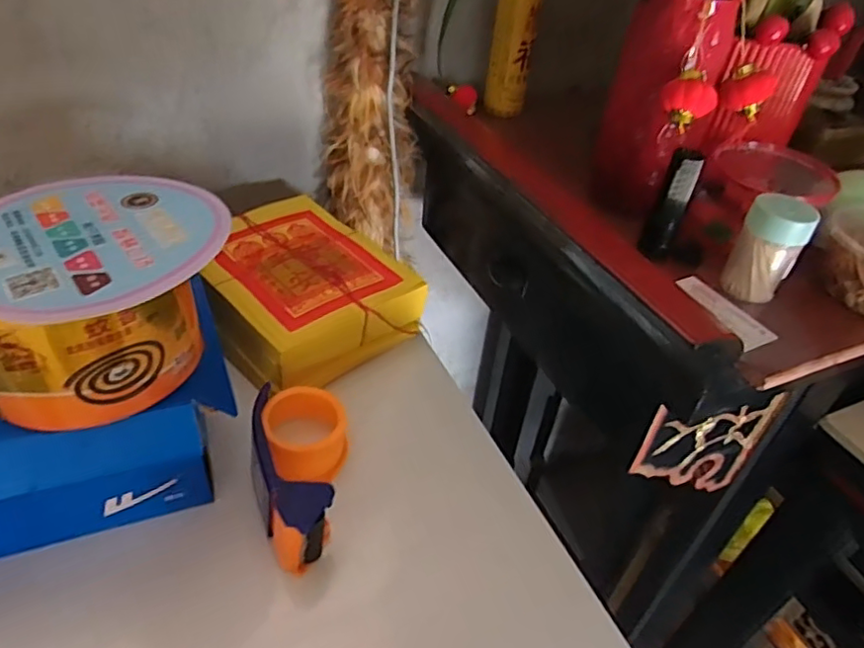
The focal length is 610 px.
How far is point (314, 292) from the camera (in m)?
0.611
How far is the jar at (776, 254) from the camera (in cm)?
50.3
